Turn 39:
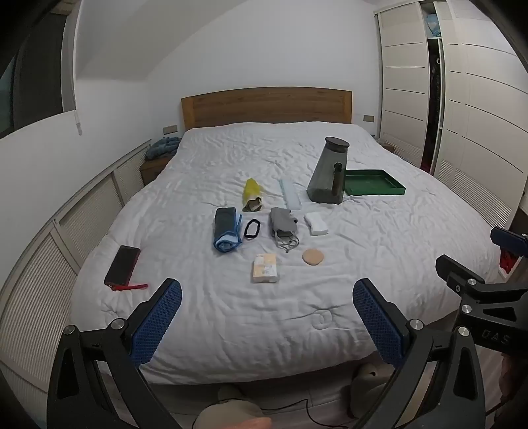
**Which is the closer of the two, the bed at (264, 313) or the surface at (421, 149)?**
bed at (264, 313)

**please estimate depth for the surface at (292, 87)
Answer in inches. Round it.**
63

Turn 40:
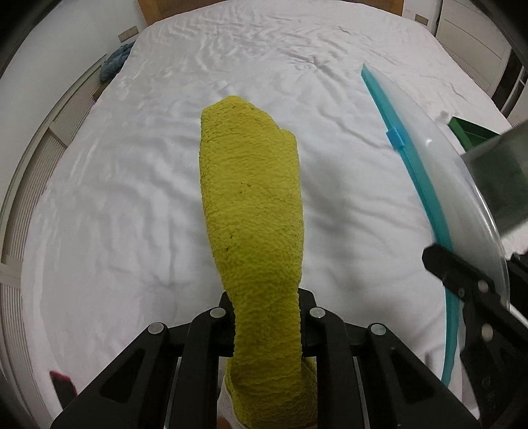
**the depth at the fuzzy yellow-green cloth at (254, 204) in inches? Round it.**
3

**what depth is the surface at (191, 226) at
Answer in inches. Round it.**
8

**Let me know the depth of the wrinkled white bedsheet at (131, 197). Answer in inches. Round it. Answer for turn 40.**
9

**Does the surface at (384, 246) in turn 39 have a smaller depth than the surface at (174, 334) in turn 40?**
no

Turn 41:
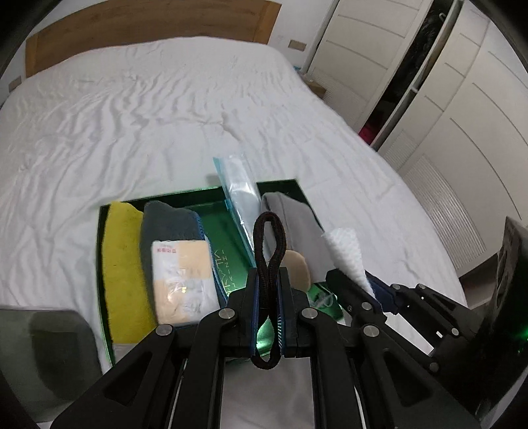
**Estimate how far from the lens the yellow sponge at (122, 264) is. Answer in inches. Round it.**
6

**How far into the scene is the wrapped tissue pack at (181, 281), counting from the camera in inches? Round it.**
6

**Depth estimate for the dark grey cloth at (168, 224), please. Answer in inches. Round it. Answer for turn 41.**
8

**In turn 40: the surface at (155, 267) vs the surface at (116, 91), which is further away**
surface at (116, 91)

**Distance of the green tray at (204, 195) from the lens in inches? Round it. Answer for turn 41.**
11

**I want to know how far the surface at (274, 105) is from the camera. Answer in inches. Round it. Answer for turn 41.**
20

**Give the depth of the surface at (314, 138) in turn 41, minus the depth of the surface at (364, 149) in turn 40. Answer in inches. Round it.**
9

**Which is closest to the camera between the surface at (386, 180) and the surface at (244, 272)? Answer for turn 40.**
surface at (244, 272)

